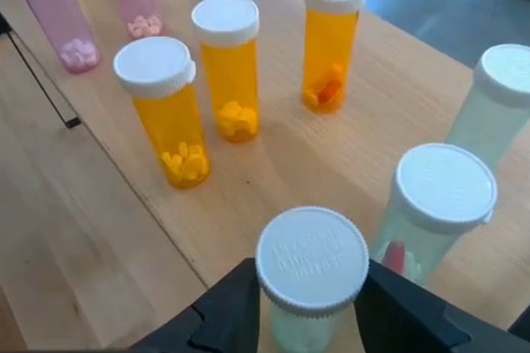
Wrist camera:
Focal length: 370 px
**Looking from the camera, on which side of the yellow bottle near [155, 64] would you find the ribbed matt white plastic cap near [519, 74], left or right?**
Right

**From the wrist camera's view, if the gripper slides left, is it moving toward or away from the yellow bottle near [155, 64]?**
Toward

